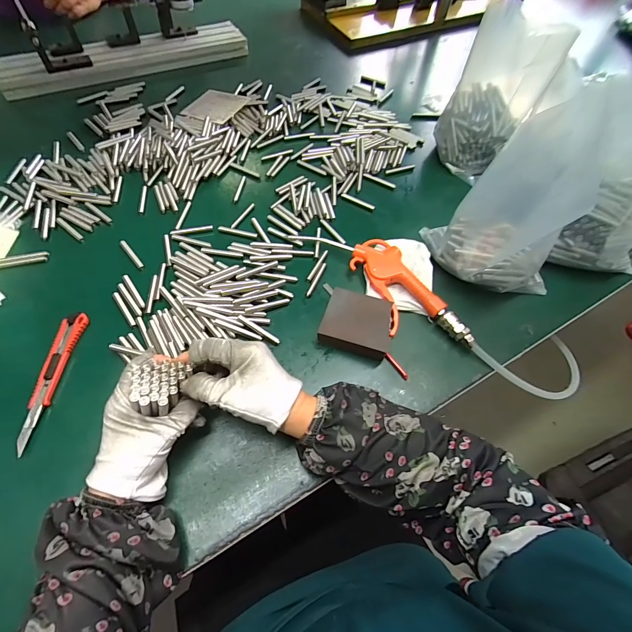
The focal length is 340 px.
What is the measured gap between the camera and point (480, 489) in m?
0.269

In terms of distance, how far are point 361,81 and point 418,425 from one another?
763mm

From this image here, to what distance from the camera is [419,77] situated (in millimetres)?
1004

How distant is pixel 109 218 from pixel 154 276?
0.139 meters

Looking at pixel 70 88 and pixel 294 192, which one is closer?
pixel 294 192

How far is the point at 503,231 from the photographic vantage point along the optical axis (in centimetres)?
40.2

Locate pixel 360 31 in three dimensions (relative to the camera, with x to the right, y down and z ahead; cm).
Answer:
(11.4, -72.0, 85.0)

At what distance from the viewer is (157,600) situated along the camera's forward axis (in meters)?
0.278

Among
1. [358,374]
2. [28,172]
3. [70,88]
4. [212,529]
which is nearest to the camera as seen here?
[212,529]

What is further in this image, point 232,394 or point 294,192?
point 294,192

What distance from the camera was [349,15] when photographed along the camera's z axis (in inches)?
33.81

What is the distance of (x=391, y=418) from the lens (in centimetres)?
30.9

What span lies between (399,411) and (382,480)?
0.220ft

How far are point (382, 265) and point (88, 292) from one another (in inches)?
14.86

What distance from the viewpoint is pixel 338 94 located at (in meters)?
0.709

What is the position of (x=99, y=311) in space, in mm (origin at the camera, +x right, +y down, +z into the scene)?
(-265, -6, 411)

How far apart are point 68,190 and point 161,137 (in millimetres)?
170

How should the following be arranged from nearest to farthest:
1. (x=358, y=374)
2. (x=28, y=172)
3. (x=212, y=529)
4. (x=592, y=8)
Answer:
(x=212, y=529), (x=358, y=374), (x=28, y=172), (x=592, y=8)

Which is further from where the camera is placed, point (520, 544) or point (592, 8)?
point (592, 8)

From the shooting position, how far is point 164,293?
0.423 m

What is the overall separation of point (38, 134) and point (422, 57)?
986 millimetres

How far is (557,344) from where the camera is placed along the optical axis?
0.534 meters

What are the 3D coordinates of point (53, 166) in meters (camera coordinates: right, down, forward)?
(-0.419, -0.240, 0.538)
